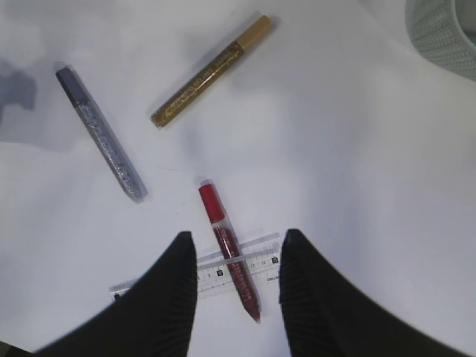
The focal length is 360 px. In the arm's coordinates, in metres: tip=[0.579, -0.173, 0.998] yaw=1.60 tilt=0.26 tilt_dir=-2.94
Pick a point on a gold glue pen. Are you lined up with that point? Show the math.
Gold glue pen: at (212, 71)
Spot straight below the gripper: (242, 153)
Gap right in the image ≈ -0.026 m
Gap up in the image ≈ 0.070 m
Image right, in the arm's axes = (cos(yaw), sin(yaw)) = (cos(1.60), sin(1.60)) = (-0.029, 1.000)
Image up, in the arm's axes = (-sin(yaw), cos(yaw)) = (-1.000, -0.029)
Move = gap right × image right + gap up × image up = -0.026 × (-0.029, 1.000) + 0.070 × (-1.000, -0.029) = (-0.069, -0.028) m
Target = tip + move = (0.579, -0.173) + (-0.069, -0.028) = (0.510, -0.201) m
Length of the move = √((-0.069)² + (-0.028)²) = 0.074 m
Lined up (within 0.02 m)? 0.074 ≥ 0.02, so no
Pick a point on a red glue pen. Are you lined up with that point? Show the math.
Red glue pen: at (229, 252)
Spot straight below the gripper: (242, 153)
Gap right in the image ≈ -0.011 m
Gap up in the image ≈ -0.086 m
Image right, in the arm's axes = (cos(yaw), sin(yaw)) = (cos(1.60), sin(1.60)) = (-0.029, 1.000)
Image up, in the arm's axes = (-sin(yaw), cos(yaw)) = (-1.000, -0.029)
Move = gap right × image right + gap up × image up = -0.011 × (-0.029, 1.000) + (-0.086) × (-1.000, -0.029) = (0.086, -0.009) m
Target = tip + move = (0.579, -0.173) + (0.086, -0.009) = (0.665, -0.182) m
Length of the move = √(0.086² + (-0.009)²) = 0.086 m
Lined up (within 0.02 m)? 0.086 ≥ 0.02, so no
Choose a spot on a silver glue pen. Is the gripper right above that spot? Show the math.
Silver glue pen: at (100, 134)
Spot straight below the gripper: (242, 153)
Gap right in the image ≈ -0.123 m
Gap up in the image ≈ 0.017 m
Image right, in the arm's axes = (cos(yaw), sin(yaw)) = (cos(1.60), sin(1.60)) = (-0.029, 1.000)
Image up, in the arm's axes = (-sin(yaw), cos(yaw)) = (-1.000, -0.029)
Move = gap right × image right + gap up × image up = -0.123 × (-0.029, 1.000) + 0.017 × (-1.000, -0.029) = (-0.013, -0.123) m
Target = tip + move = (0.579, -0.173) + (-0.013, -0.123) = (0.566, -0.296) m
Length of the move = √((-0.013)² + (-0.123)²) = 0.124 m
Lined up (within 0.02 m)? 0.124 ≥ 0.02, so no
